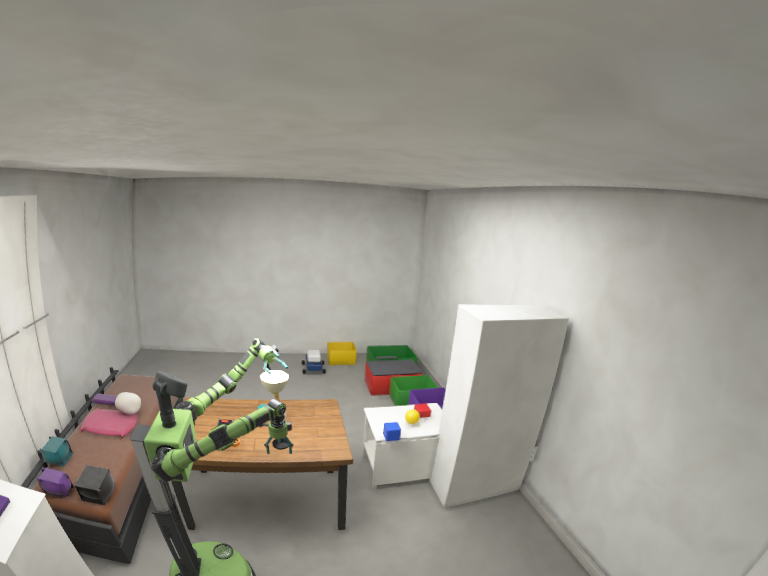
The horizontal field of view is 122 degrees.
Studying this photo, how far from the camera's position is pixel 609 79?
58.2 cm

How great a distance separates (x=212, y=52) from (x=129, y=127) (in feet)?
3.34

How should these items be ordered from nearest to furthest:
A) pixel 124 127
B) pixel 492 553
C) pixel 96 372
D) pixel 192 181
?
pixel 124 127 → pixel 492 553 → pixel 96 372 → pixel 192 181

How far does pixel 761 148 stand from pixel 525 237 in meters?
2.56

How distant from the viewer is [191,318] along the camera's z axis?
5.06m

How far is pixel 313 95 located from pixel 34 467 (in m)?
3.15

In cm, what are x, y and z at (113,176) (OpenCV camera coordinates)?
(-359.7, -148.3, 371.5)

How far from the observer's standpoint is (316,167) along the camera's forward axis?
3.26 m

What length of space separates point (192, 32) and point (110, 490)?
2549 mm

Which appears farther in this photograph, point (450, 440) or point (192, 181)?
point (192, 181)

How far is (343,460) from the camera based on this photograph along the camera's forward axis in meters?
2.15

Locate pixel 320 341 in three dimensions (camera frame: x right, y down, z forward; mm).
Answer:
(-1011, 852, 5663)

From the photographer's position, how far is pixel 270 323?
539.7 cm

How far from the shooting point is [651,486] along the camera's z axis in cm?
157.5

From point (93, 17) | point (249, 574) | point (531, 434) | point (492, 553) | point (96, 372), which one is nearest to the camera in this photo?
point (93, 17)

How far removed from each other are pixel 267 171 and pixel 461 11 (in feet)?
12.36

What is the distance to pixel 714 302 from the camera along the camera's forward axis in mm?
1348

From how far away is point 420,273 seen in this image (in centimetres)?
579.3

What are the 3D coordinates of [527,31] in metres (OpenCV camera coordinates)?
(0.249, -0.446, 0.484)

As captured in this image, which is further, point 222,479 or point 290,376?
point 290,376

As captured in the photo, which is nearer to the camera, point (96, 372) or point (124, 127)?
point (124, 127)

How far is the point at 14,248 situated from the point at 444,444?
3.76 meters

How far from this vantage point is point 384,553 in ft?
7.05
